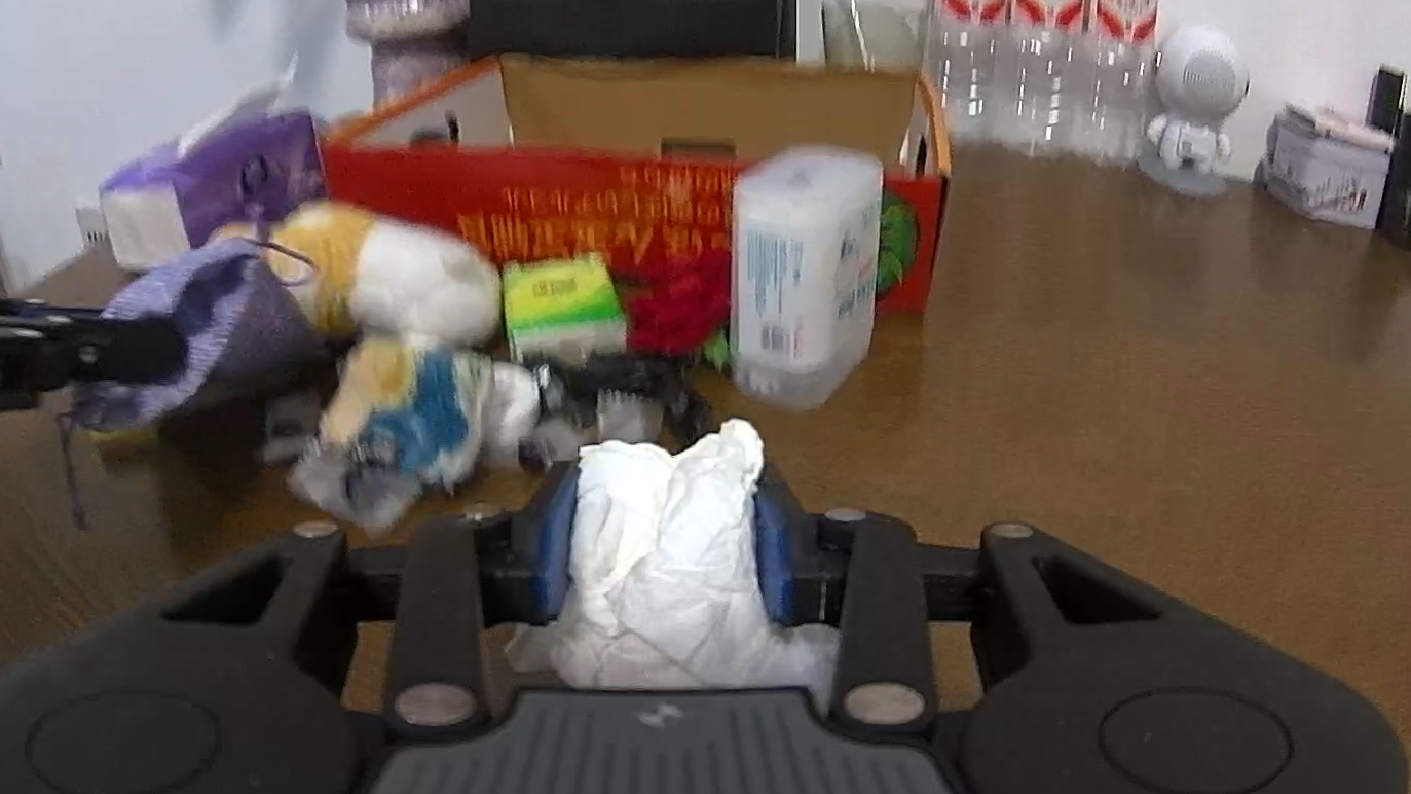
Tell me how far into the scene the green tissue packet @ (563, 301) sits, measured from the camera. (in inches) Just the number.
12.9
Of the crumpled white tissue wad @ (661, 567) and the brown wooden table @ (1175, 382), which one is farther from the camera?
brown wooden table
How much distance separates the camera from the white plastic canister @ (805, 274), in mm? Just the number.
262
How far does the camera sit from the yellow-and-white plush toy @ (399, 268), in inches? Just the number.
12.2
